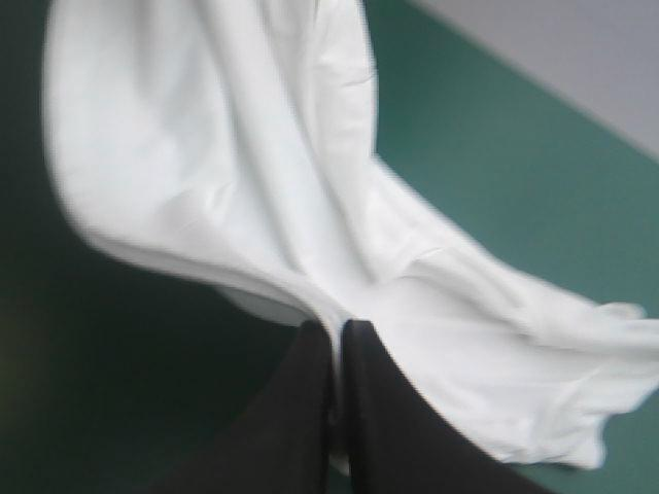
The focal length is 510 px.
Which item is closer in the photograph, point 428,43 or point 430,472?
point 430,472

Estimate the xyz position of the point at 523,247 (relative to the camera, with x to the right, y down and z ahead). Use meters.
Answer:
(0.190, 0.024, 0.497)

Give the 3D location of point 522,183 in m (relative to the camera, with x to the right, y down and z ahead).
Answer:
(0.203, -0.041, 0.534)

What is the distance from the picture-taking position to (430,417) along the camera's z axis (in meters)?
0.08

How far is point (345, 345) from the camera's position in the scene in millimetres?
106

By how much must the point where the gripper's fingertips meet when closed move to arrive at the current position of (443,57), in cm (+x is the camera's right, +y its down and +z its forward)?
(13.3, -22.7, 47.6)

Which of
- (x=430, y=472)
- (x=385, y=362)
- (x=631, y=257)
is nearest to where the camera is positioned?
(x=430, y=472)

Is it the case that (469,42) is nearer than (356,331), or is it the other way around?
(356,331)

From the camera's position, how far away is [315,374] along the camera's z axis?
0.302 ft

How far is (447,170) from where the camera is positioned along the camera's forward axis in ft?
1.70

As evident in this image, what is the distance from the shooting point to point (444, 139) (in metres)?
0.54

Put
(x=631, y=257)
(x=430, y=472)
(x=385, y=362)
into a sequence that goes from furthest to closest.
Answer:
(x=631, y=257) → (x=385, y=362) → (x=430, y=472)

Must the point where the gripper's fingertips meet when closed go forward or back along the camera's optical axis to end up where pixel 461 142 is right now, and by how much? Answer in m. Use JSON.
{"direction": "forward", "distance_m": 0.419}

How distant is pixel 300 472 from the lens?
6.4 centimetres

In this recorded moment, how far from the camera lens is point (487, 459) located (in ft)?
0.22

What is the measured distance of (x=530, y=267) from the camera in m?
0.49

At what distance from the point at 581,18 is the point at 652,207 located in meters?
0.27

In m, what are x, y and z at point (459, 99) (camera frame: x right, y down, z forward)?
(0.147, -0.139, 0.571)

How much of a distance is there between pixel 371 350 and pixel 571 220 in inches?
19.26

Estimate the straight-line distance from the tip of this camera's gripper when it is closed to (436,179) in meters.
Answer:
0.41

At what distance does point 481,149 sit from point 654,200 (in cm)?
20.7

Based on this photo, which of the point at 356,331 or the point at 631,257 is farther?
the point at 631,257

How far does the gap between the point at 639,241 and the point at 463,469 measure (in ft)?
1.84

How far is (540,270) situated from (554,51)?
31.4 centimetres

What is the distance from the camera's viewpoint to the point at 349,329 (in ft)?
0.36

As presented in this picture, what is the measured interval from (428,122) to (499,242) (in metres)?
0.15
